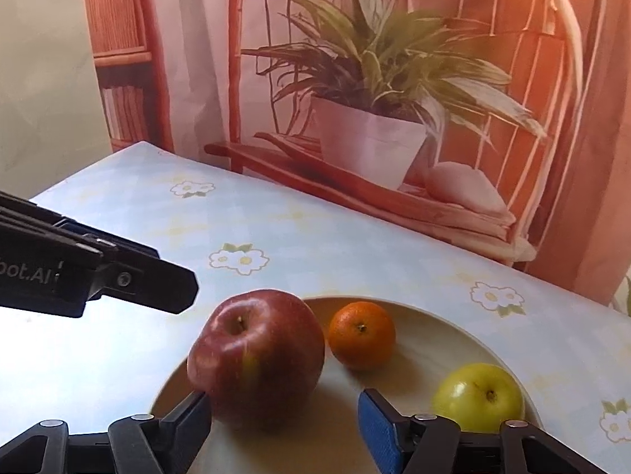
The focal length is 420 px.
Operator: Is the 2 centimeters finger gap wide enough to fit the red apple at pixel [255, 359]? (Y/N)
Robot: N
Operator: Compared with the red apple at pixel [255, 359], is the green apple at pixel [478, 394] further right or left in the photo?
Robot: right
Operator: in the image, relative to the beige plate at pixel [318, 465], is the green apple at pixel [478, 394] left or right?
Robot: right
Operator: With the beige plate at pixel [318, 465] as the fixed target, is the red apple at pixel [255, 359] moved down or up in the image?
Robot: down
